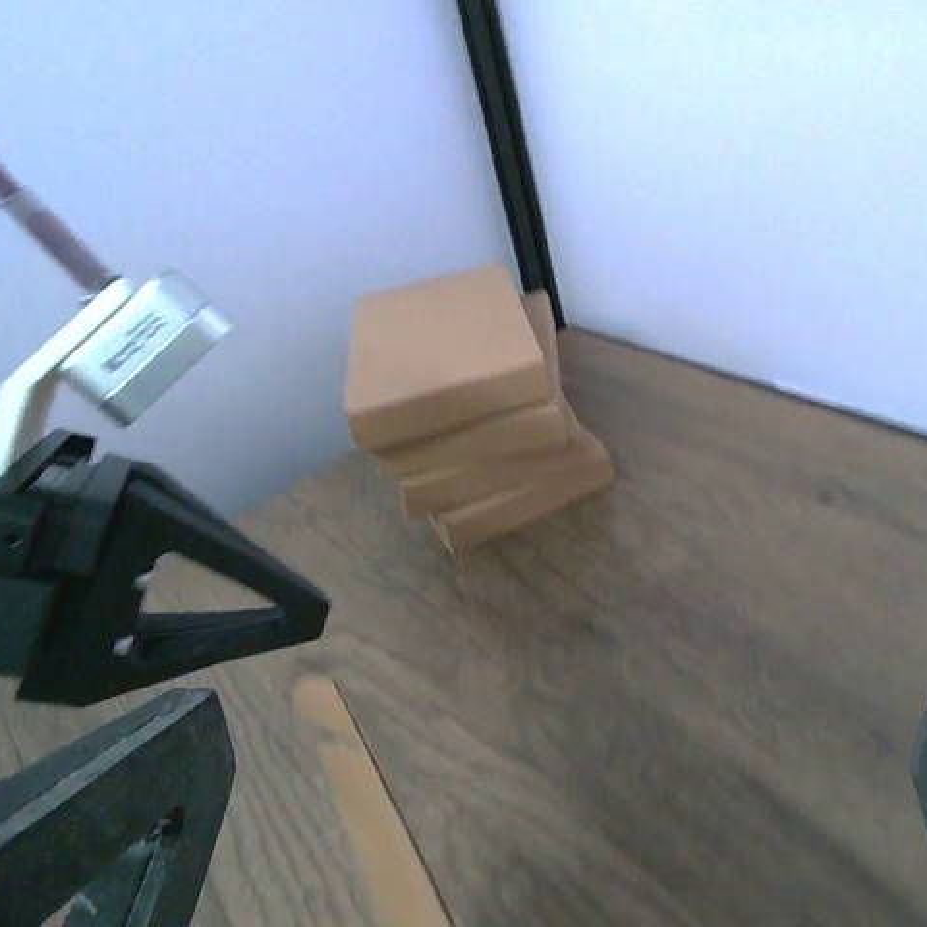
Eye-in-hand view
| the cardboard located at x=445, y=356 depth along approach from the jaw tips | 420 millimeters |
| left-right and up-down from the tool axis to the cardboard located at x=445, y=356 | left by 85 millimeters; down by 79 millimeters |
